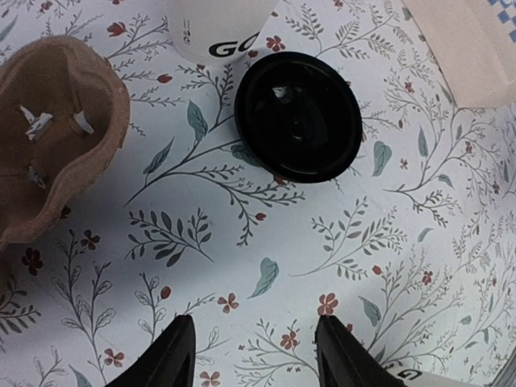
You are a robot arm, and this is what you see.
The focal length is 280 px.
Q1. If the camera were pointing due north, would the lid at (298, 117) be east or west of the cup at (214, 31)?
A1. east

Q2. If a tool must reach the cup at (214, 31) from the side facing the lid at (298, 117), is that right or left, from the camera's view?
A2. right

